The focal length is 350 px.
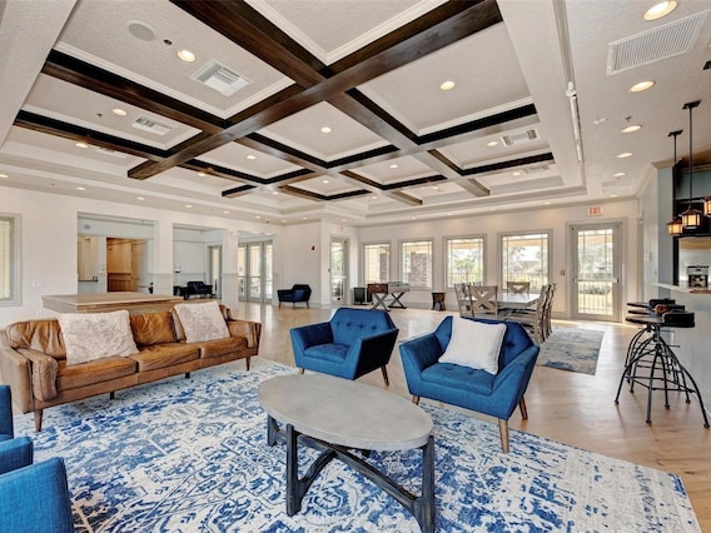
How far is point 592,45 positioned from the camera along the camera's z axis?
2.63 m

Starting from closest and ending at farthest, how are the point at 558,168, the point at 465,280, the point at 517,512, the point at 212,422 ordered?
the point at 517,512 < the point at 212,422 < the point at 558,168 < the point at 465,280

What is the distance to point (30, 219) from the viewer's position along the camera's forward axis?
6401 mm

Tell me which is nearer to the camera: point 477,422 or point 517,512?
point 517,512

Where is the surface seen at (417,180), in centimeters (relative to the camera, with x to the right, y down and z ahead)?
(128, -181, 750)

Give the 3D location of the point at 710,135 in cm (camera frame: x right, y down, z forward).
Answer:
(418, -155, 439)

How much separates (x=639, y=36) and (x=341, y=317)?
3.48m

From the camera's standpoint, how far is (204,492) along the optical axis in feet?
6.57

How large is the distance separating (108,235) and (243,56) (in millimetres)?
7849

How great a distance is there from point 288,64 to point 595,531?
3.67m

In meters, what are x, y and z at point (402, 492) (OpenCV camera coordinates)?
(0.24, 1.17, 1.84)

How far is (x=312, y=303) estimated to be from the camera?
1109 cm

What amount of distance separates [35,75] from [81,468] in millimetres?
3272

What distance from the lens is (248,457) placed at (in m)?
2.38

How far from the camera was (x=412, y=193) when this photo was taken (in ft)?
29.3

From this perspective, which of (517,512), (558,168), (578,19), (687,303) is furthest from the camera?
(558,168)

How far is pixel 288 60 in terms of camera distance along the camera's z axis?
290cm

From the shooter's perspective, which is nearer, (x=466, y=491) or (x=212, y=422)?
(x=466, y=491)

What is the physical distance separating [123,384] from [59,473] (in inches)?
90.9

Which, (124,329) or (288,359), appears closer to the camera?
(124,329)

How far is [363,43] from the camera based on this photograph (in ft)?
9.74

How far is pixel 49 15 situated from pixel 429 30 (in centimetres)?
265

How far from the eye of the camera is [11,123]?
152 inches
